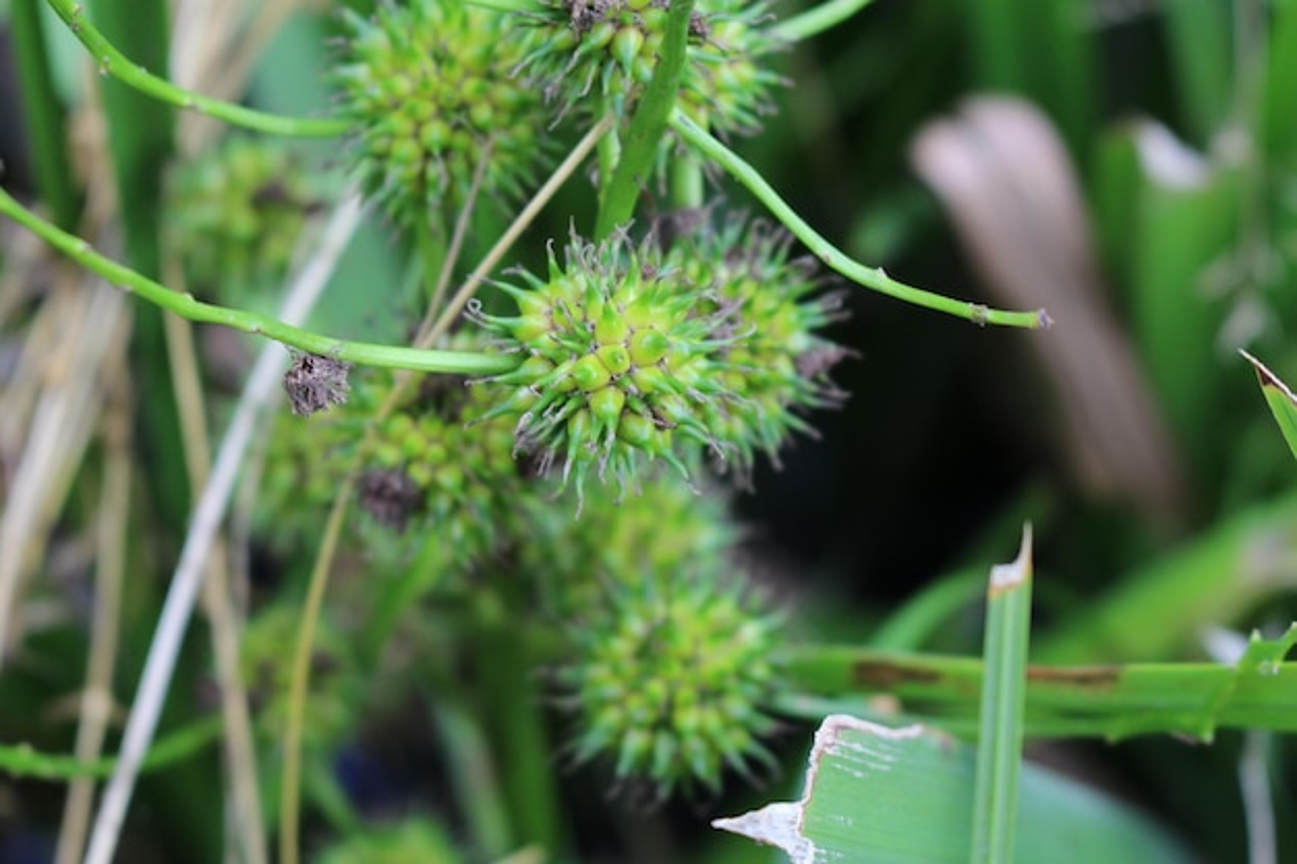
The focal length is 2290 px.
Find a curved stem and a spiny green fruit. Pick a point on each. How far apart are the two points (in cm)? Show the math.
Curved stem: pixel (833, 251), depth: about 18.7 cm
Spiny green fruit: pixel (610, 363), depth: about 18.5 cm
Gap across the image: about 2.0 cm
Depth gap = 18.7 - 18.5 = 0.2 cm
Distance = sqrt(gap across the image^2 + depth gap^2) = sqrt(2.0^2 + 0.2^2) = 2.0 cm
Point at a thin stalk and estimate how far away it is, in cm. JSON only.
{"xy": [349, 490], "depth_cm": 22.2}
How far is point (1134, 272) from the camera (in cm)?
32.8
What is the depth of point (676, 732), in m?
0.23
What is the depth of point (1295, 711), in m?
0.21
